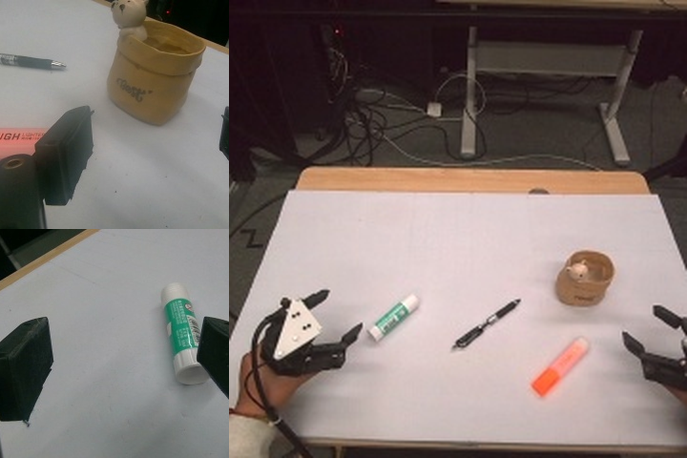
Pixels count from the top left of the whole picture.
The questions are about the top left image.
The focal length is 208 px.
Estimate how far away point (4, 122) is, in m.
0.18
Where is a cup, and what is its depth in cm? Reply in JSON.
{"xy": [155, 79], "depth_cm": 17.8}
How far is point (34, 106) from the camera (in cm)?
19.9
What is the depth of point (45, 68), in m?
0.25
